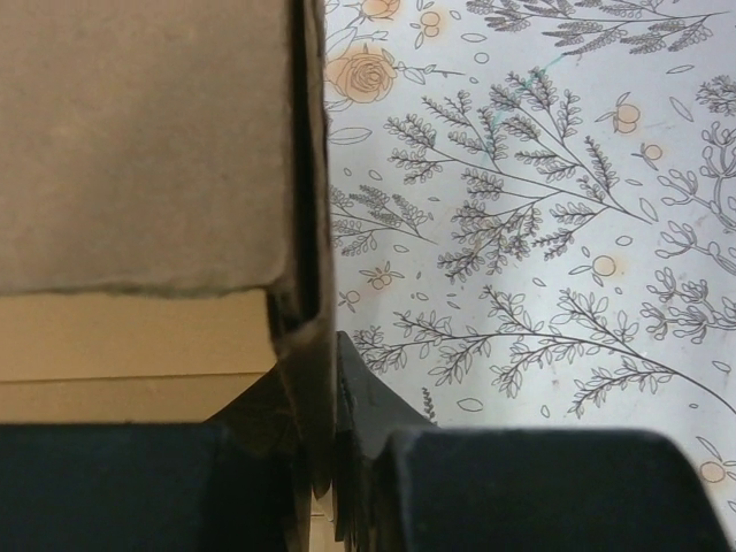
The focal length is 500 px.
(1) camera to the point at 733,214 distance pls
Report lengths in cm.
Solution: Maybe 22.0 cm.
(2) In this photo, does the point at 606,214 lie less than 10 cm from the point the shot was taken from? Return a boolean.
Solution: false
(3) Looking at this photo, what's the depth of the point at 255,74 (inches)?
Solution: Depth: 2.5 in.
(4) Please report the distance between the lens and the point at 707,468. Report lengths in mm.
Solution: Roughly 206 mm from the viewpoint.
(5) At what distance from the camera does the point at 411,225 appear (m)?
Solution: Close to 0.230 m.
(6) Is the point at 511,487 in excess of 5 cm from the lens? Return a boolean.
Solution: false
